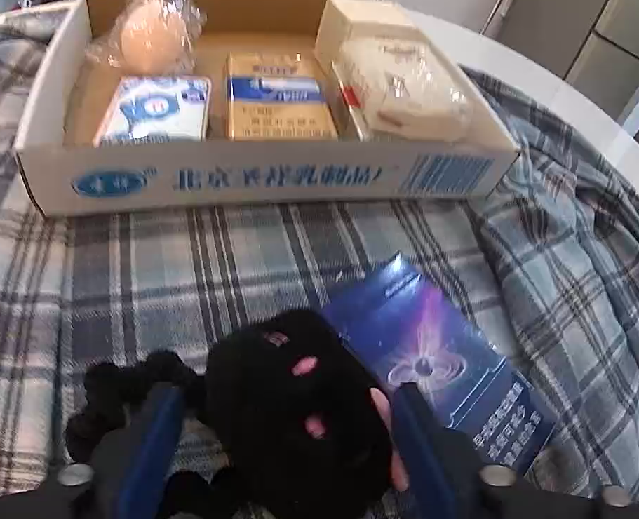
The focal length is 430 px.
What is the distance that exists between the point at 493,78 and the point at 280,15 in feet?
0.56

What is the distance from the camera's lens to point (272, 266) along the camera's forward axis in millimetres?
179

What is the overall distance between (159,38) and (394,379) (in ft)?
0.68

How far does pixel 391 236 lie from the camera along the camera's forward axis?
20.7 cm

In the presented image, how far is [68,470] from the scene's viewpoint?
66 mm

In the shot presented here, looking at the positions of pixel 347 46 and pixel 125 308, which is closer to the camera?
pixel 125 308

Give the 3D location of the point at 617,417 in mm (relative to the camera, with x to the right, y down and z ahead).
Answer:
(149, 75, 164)

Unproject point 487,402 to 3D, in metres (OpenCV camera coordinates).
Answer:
(0.061, 0.050, 0.141)

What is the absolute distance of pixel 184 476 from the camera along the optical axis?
0.11 metres

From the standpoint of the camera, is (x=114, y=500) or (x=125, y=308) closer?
(x=114, y=500)

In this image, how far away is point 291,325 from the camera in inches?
5.00

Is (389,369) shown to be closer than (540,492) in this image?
No

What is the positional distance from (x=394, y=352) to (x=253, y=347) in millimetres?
53

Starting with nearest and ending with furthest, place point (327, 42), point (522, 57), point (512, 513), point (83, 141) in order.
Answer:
point (512, 513)
point (83, 141)
point (327, 42)
point (522, 57)

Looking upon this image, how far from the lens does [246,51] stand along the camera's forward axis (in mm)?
273

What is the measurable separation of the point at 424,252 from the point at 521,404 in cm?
8.8

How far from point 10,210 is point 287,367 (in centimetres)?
14.4

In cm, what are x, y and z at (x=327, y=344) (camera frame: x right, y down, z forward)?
(0.2, 2.4, 12.3)

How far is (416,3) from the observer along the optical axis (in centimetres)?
143.0

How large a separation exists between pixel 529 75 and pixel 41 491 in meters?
0.56

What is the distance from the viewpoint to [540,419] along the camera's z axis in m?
0.14

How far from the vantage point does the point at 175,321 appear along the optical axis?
0.15 metres

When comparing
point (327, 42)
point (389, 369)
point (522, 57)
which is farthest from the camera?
point (522, 57)
